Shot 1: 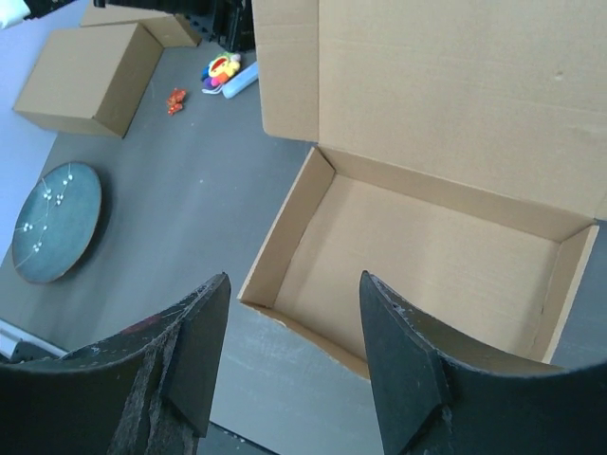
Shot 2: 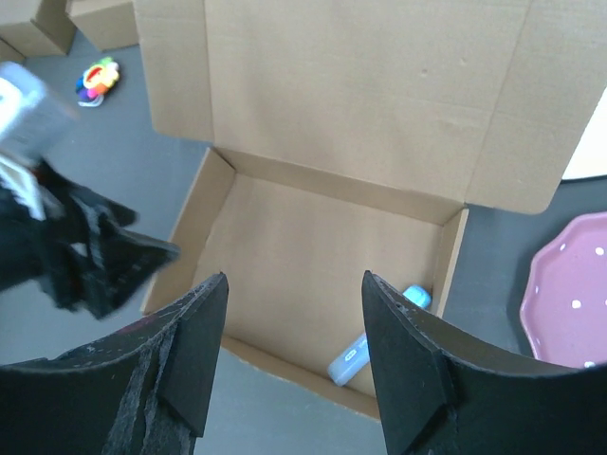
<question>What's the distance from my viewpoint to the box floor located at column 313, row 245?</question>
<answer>Approximately 15.6 inches</answer>
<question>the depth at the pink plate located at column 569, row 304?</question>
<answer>Approximately 12.3 inches</answer>
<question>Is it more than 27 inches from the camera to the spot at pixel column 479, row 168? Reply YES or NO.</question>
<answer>NO</answer>
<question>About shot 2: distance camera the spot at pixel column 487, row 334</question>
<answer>Approximately 13.2 inches</answer>
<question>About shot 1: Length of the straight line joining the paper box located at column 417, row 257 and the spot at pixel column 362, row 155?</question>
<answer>Approximately 4.7 inches</answer>
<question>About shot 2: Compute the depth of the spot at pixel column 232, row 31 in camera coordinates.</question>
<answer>Approximately 11.9 inches</answer>
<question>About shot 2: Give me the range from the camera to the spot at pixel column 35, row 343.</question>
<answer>Approximately 17.7 inches</answer>
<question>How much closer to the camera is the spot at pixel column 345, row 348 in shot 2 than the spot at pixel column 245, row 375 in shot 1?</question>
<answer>2.2 inches</answer>
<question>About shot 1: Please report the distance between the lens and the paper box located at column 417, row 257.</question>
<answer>Approximately 15.0 inches</answer>
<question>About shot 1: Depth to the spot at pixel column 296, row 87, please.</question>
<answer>Approximately 13.9 inches</answer>
